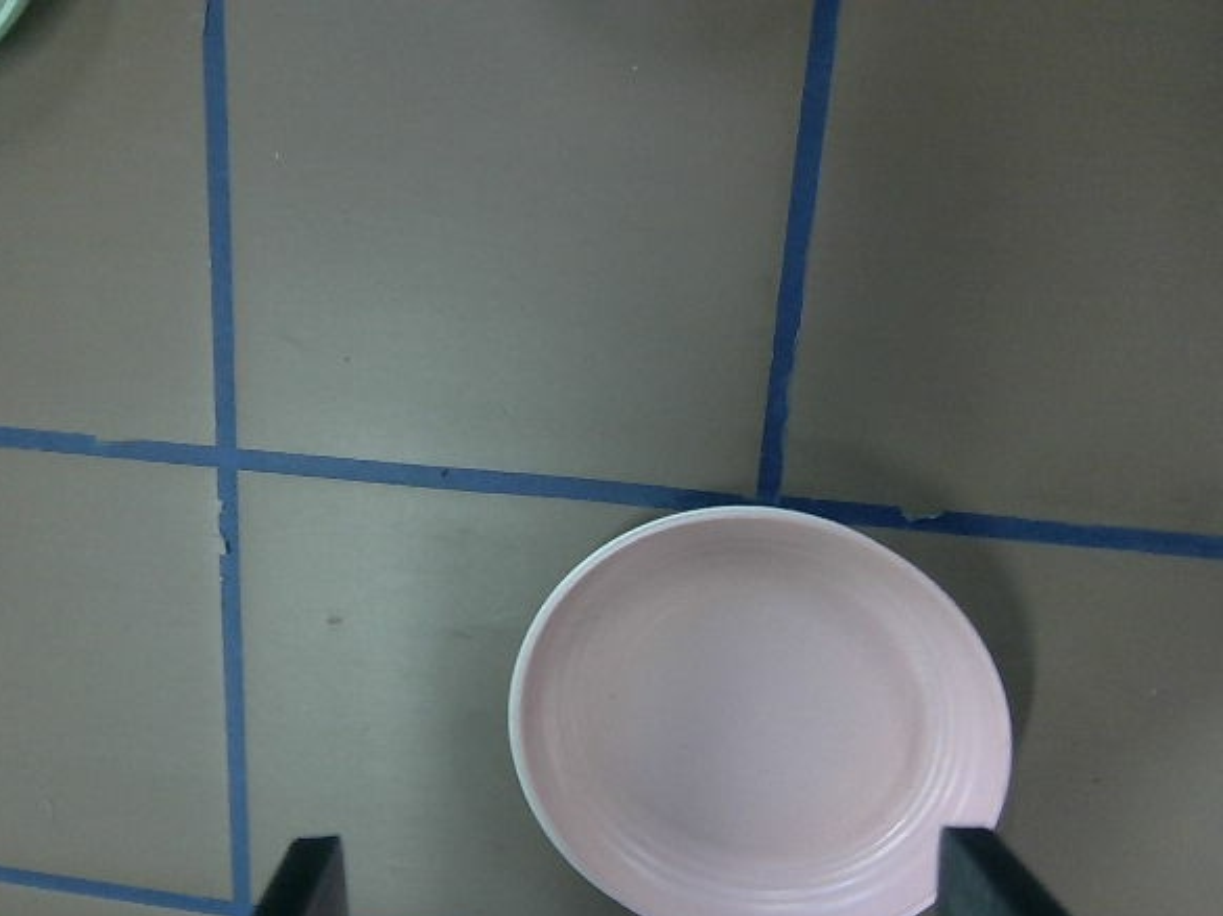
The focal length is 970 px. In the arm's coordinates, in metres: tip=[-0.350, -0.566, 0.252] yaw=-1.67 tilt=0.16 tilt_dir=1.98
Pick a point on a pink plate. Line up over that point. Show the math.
Pink plate: pixel (755, 710)
Where the gripper would land: (677, 534)
Error right in the image ≈ 0.034 m
Error up in the image ≈ -0.086 m
Image right, in the arm's axes = (cos(yaw), sin(yaw)) = (cos(-1.67), sin(-1.67)) = (-0.099, -0.995)
Image up, in the arm's axes = (-sin(yaw), cos(yaw)) = (0.995, -0.099)
Move = error right × image right + error up × image up = 0.034 × (-0.099, -0.995) + (-0.086) × (0.995, -0.099) = (-0.089, -0.025) m
Target = tip + move = (-0.350, -0.566) + (-0.089, -0.025) = (-0.439, -0.591) m
Distance to move = √((-0.089)² + (-0.025)²) = 0.092 m
Already lined up (within 0.02 m)? 0.092 ≥ 0.02, so no
